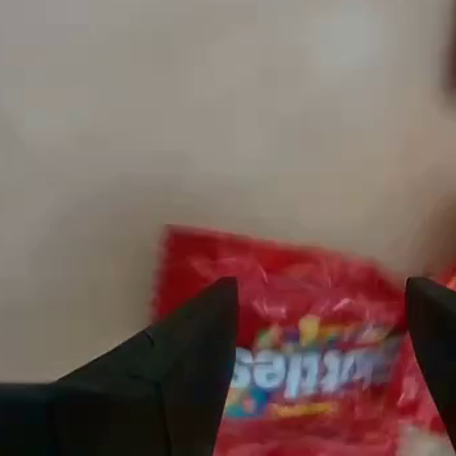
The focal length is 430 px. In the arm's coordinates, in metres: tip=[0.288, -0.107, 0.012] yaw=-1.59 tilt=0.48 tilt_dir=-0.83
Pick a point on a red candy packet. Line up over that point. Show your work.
Red candy packet: pixel (291, 344)
Going straight down, the gripper lands at: (304, 291)
Offset right in the image ≈ -0.003 m
Offset up in the image ≈ -0.016 m
Image right, in the arm's axes = (cos(yaw), sin(yaw)) = (cos(-1.59), sin(-1.59)) = (-0.019, -1.000)
Image up, in the arm's axes = (-sin(yaw), cos(yaw)) = (1.000, -0.019)
Move = offset right · image right + offset up · image up = -0.003 · (-0.019, -1.000) + (-0.016) · (1.000, -0.019) = (-0.016, 0.003) m
Goal = tip + move = (0.288, -0.107) + (-0.016, 0.003) = (0.272, -0.104) m
Length of the move = √((-0.016)² + 0.003²) = 0.016 m
Lined up to begin with (within 0.02 m)? 0.016 < 0.02, so yes
